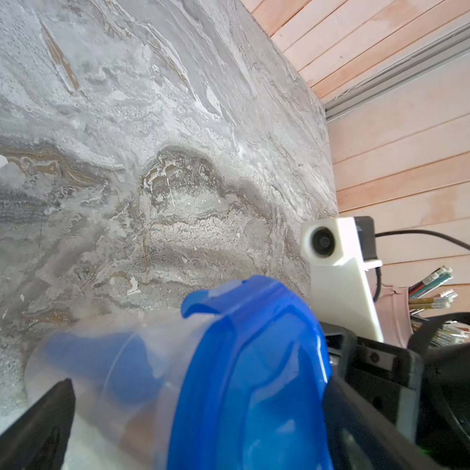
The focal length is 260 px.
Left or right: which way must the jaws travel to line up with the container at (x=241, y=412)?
For alignment with the container at (x=241, y=412), the direction of travel is right.
